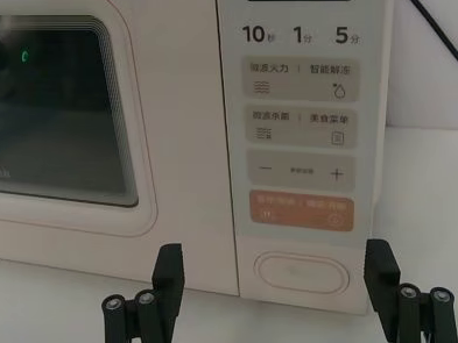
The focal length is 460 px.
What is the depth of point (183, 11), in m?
0.229
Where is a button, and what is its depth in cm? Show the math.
Pixel: (302, 269)
Edges: (255, 268), (349, 278)
Apparent span = sqrt((349 - 255)**2 + (278 - 268)**2) = 95 px
Physical span ~ 5.7 cm
Distance from the camera = focal length * physical span / apparent span = 460 * 5.7 / 95 = 27.6 cm
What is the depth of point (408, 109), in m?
0.542
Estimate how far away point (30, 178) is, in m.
0.309
